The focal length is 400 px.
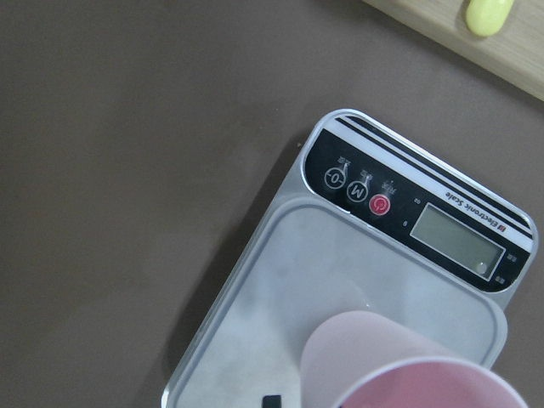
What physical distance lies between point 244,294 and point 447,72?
17.8cm

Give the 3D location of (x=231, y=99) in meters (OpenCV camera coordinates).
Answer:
(-0.024, -0.062, 0.231)

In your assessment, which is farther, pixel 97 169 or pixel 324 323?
pixel 97 169

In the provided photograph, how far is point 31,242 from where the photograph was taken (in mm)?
227

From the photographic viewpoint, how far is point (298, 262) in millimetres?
203

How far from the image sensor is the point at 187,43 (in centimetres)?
22.8

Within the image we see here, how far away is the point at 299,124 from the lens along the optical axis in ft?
0.77

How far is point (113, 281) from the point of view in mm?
232

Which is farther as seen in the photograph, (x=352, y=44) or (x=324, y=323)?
(x=352, y=44)

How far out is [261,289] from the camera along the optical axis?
0.20m

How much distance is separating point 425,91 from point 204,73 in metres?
0.13

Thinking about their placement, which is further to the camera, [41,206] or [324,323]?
[41,206]

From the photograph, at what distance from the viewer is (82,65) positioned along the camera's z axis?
8.85 inches

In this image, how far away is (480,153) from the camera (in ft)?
0.80

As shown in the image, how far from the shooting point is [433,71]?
239 millimetres

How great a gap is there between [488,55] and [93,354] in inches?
11.40

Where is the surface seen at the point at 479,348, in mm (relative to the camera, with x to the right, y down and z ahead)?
(111, 76, 212)

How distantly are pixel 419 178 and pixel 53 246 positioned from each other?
21.2 cm

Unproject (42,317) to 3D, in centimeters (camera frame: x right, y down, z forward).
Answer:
(-13.4, 6.5, 23.0)

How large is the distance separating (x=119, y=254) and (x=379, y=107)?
177mm

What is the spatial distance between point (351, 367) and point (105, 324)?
14.9cm
